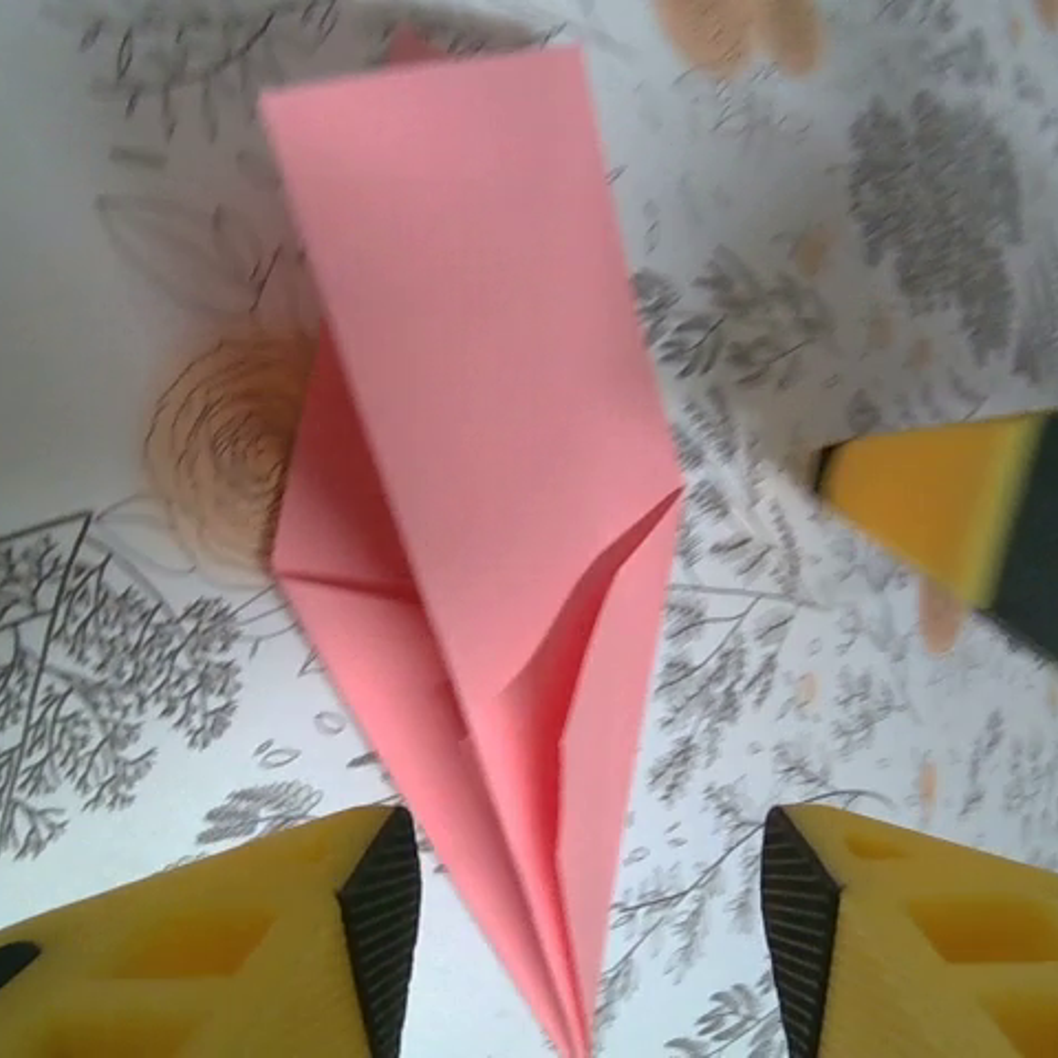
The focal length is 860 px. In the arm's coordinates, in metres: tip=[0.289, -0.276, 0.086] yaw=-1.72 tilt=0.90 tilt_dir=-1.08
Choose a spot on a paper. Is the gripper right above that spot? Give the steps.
Paper: pixel (474, 545)
Spot straight below the gripper: (289, 748)
Error right in the image ~ 0.025 m
Error up in the image ~ 0.033 m
Image right, in the arm's axes = (cos(yaw), sin(yaw)) = (cos(-1.72), sin(-1.72)) = (-0.149, -0.989)
Image up, in the arm's axes = (-sin(yaw), cos(yaw)) = (0.989, -0.149)
Move = error right * image right + error up * image up = 0.025 * (-0.149, -0.989) + 0.033 * (0.989, -0.149) = (0.029, -0.030) m
New position = tip + move = (0.289, -0.276) + (0.029, -0.030) = (0.318, -0.306) m
Length of the move = sqrt(0.029**2 + (-0.030)**2) = 0.042 m
Lined up (within 0.02 m)? 0.042 >= 0.02, so no
